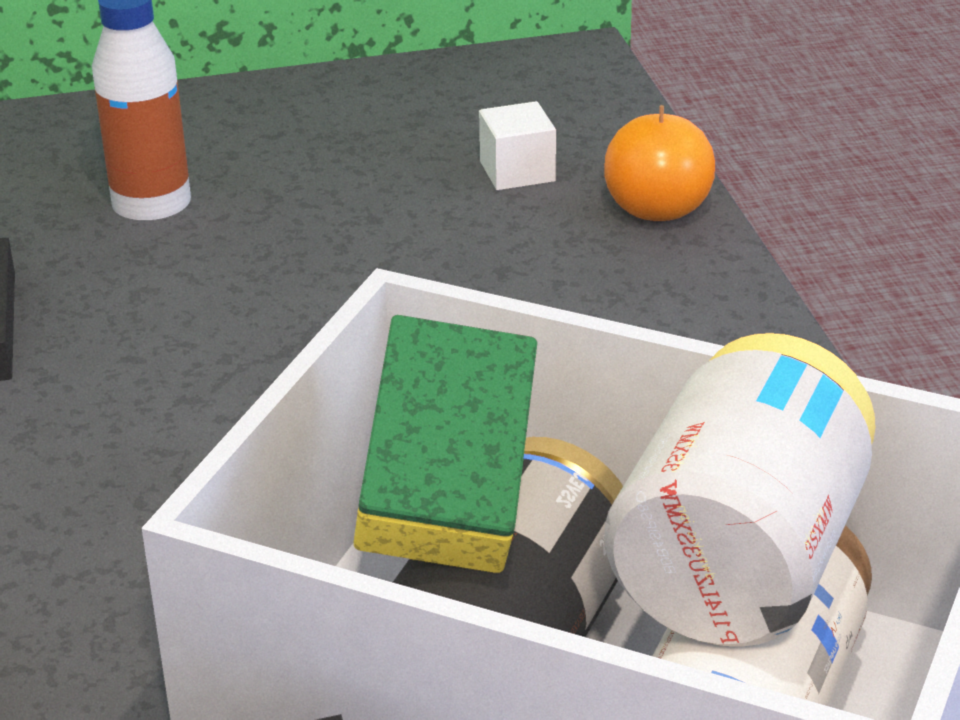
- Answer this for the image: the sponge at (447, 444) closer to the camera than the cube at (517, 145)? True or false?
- True
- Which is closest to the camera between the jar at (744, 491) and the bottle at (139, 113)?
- The jar
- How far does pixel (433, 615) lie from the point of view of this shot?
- Roughly 70.5 cm
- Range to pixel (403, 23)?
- Roughly 133.9 cm
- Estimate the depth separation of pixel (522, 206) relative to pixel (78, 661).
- Roughly 31.6 cm
